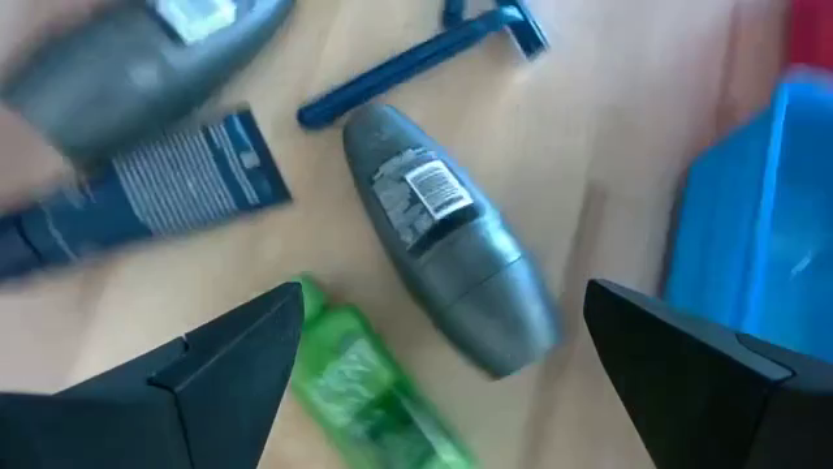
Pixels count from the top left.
In a coordinate system for this image where y increases upward, would the grey bottle at column 464, row 265 get a lower y value than the green bottle at column 354, row 390? Answer in JSON. Answer: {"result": "no"}
If the photo is revealed on screen with an upward wipe, which of the grey bottle at column 464, row 265 or the green bottle at column 354, row 390 shows up first? Answer in JSON. Answer: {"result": "the green bottle"}
